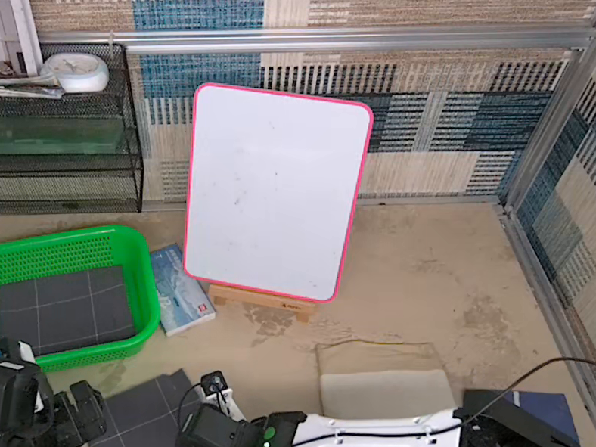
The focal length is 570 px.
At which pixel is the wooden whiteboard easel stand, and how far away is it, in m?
(303, 310), 0.999 m
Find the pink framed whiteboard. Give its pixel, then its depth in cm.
(247, 197), 95.6 cm
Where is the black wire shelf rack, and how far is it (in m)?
(76, 150), 0.953 m
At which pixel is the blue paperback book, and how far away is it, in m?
(186, 305), 1.046 m
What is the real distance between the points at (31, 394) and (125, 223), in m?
0.676
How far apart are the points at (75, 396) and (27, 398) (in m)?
0.125
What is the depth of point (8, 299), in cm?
105.4
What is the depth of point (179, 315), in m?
1.033
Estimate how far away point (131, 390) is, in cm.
95.0
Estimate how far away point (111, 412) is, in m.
0.916
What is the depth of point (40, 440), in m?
0.608
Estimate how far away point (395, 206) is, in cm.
123.6
